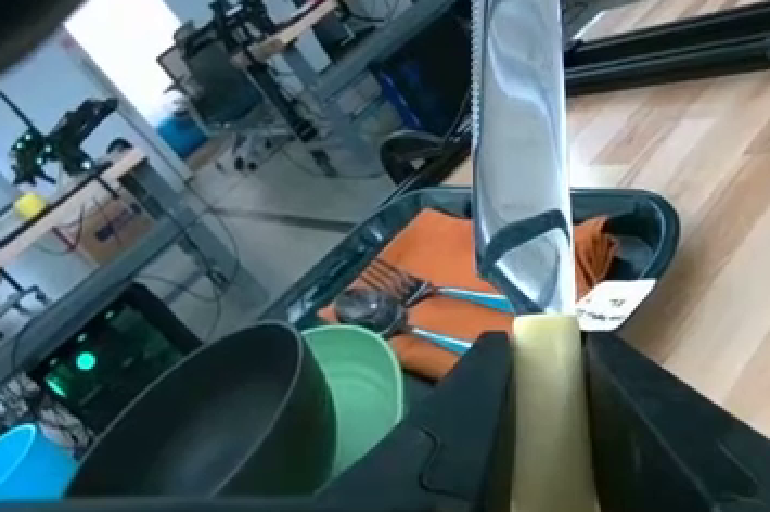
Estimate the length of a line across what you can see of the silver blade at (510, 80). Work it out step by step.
Actual size ≈ 1.5 cm
Opposite edges: (473, 83), (562, 78)
Apparent size = √((562 - 473)² + (83 - 78)²) = 89 px
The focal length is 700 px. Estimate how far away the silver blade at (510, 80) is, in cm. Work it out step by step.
Distance from the camera = focal length × actual size / apparent size = 700 × 1.5 / 89 = 11.8 cm
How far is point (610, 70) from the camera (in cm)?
62.4
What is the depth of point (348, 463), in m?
0.382
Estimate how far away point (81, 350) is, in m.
2.617
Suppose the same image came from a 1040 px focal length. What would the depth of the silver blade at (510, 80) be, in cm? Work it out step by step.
Distance from the camera = focal length × actual size / apparent size = 1040 × 1.5 / 89 = 17.5 cm
